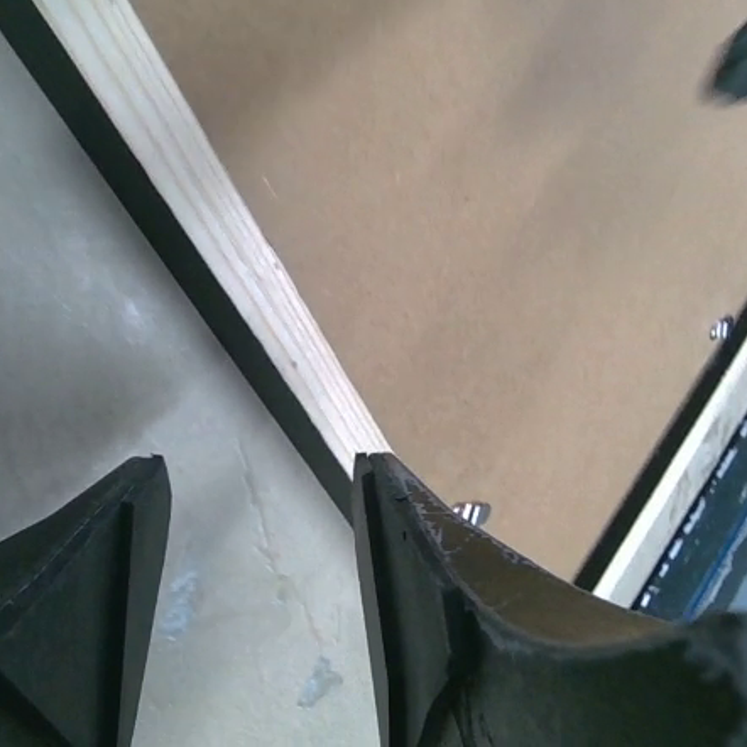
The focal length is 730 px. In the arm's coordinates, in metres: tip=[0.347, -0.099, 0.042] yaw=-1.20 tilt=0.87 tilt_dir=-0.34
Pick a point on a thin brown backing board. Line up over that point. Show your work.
Thin brown backing board: at (521, 210)
Spot straight below the gripper: (185, 430)
Gap right in the image ≈ 0.118 m
Gap up in the image ≈ 0.051 m
Image right, in the arm's axes = (cos(yaw), sin(yaw)) = (cos(-1.20), sin(-1.20)) = (0.362, -0.932)
Image up, in the arm's axes = (-sin(yaw), cos(yaw)) = (0.932, 0.362)
Move = gap right * image right + gap up * image up = 0.118 * (0.362, -0.932) + 0.051 * (0.932, 0.362) = (0.090, -0.092) m
Target = tip + move = (0.347, -0.099) + (0.090, -0.092) = (0.437, -0.191) m
Distance to move = sqrt(0.090^2 + (-0.092)^2) = 0.129 m
Lined up already (within 0.02 m)? 0.129 >= 0.02, so no
